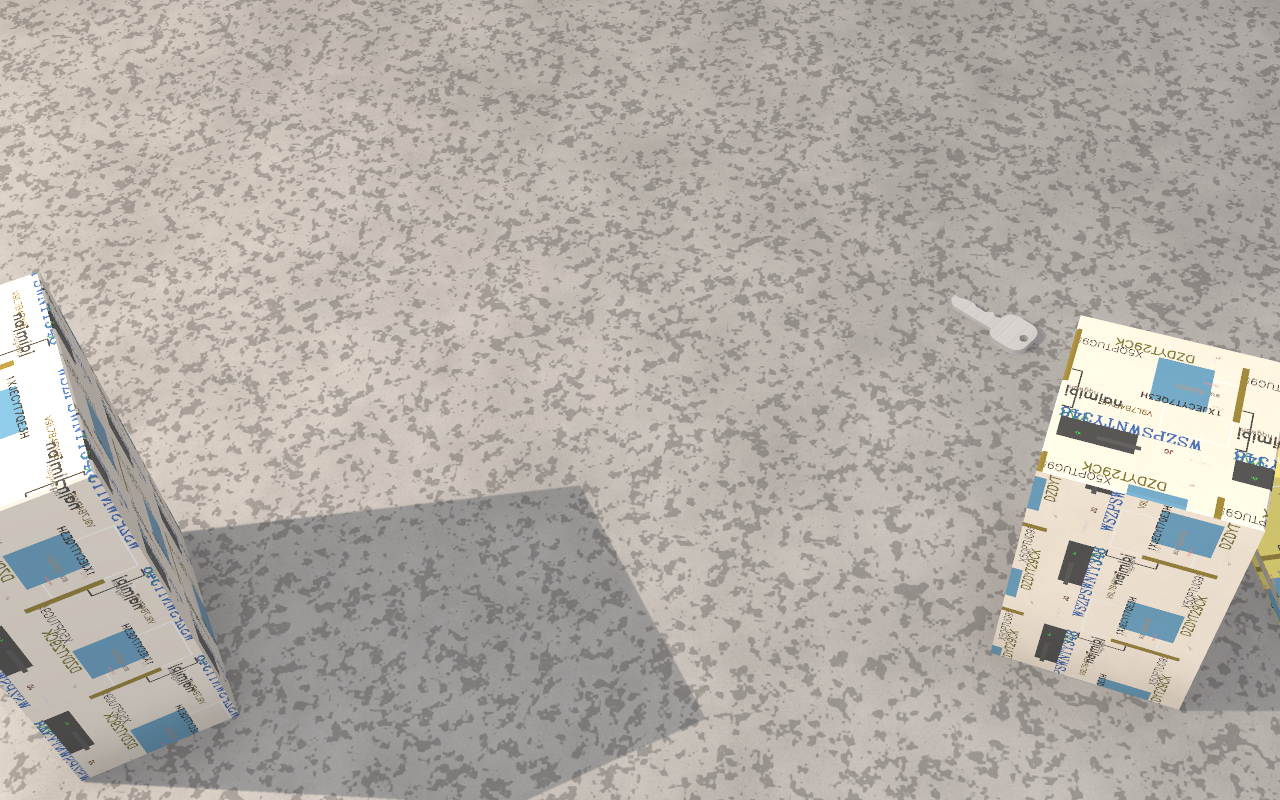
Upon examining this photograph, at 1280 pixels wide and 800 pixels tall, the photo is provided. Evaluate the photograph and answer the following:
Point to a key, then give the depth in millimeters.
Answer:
[999,328], 676 millimeters

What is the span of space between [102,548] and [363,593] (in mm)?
149

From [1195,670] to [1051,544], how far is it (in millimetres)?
79

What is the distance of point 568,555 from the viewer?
61.8 centimetres

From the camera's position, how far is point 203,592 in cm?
61.8

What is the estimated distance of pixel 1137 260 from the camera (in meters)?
0.701

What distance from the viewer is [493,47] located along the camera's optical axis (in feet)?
2.723

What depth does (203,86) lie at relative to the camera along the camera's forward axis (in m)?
0.824

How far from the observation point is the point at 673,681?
0.579 m

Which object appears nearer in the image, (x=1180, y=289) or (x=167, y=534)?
(x=167, y=534)

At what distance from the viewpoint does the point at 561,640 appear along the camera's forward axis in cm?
59.4

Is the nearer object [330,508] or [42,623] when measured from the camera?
[42,623]

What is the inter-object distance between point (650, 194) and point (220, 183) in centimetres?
22.5

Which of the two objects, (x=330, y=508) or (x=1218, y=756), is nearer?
(x=1218, y=756)

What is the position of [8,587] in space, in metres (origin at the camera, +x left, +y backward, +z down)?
(0.201, -0.474, 0.060)

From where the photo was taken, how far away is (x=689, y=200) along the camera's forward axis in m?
0.745

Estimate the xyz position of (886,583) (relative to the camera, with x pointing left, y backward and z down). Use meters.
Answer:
(-0.099, -0.601, 0.074)

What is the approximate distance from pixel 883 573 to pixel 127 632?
29.0 centimetres
